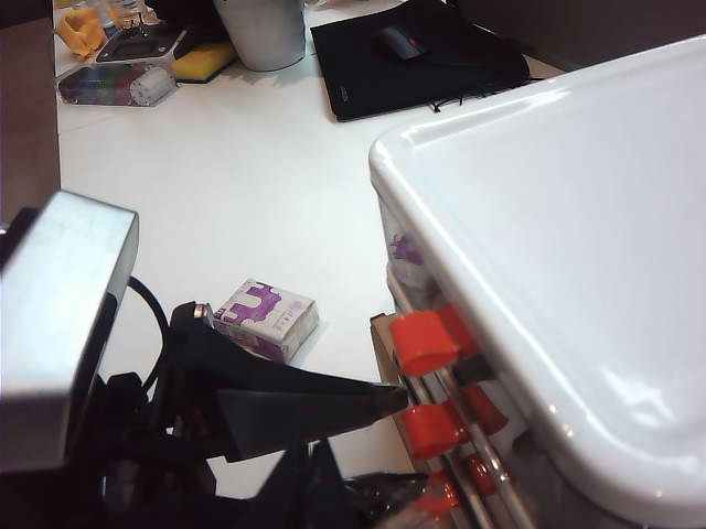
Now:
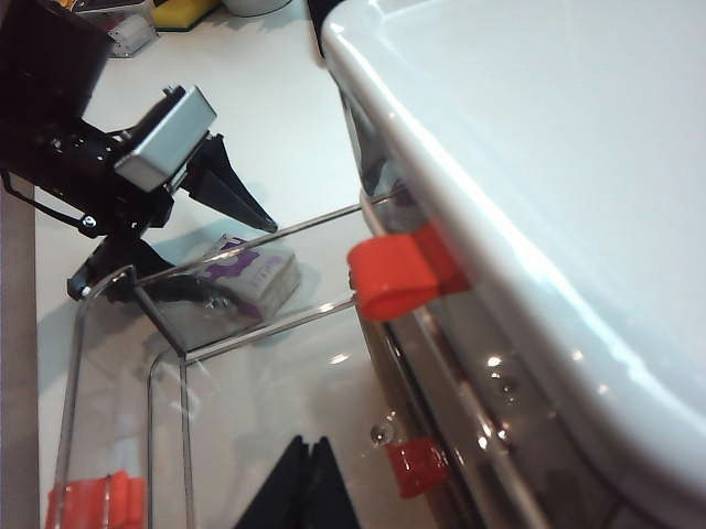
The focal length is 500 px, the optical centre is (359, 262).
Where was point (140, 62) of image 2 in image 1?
[161, 111]
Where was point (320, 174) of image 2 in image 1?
[332, 224]
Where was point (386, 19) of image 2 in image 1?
[416, 150]
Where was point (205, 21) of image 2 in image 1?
[222, 74]
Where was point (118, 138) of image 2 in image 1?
moved
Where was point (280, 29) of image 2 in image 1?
[293, 84]
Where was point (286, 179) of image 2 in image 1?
[300, 227]
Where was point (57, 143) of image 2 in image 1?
moved
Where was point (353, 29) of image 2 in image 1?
[396, 158]
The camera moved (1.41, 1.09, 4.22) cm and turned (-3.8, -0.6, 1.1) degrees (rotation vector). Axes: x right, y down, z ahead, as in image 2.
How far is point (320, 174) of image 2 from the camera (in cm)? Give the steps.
Match in image 1: (332, 224)
Lens distortion: small
Without the rotation = (332, 224) rotated by (3.8, 0.6, -1.1) degrees = (336, 191)
Disparity in y = 191 − 174 = 17 px
Pixels from centre = 191 − 262 = -71 px
Depth = (focal length × move down − pixels from centre × move ahead) / disparity = (500 × 1.09 − (-71) × 4.22) / 17 = (545 − (-299.62)) / 17 = 844.62 / 17 = 49.7 cm
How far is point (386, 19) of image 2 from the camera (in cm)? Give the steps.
Match in image 1: (416, 150)
Lens distortion: small
Without the rotation = (416, 150) rotated by (3.8, 0.6, -1.1) degrees = (420, 113)
Disparity in y = 113 − 19 = 94 px
Pixels from centre = 113 − 262 = -149 px
Depth = (focal length × move down − pixels from centre × move ahead) / disparity = (500 × 1.09 − (-149) × 4.22) / 94 = (545 − (-628.78)) / 94 = 1173.78 / 94 = 12.5 cm
